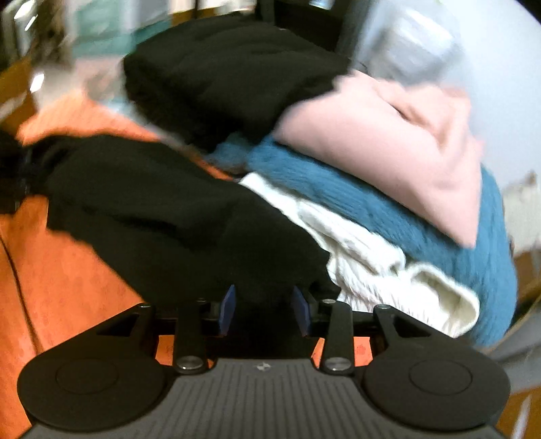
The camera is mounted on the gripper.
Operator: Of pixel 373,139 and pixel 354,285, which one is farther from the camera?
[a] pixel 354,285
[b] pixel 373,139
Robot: a
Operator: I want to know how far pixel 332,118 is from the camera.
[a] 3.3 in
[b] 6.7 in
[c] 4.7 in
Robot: b
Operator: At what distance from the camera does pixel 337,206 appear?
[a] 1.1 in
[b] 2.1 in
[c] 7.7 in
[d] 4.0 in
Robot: c
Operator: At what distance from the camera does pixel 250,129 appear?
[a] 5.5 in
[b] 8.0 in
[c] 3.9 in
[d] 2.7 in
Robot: b
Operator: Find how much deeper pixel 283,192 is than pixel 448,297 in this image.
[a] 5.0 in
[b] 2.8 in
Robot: b
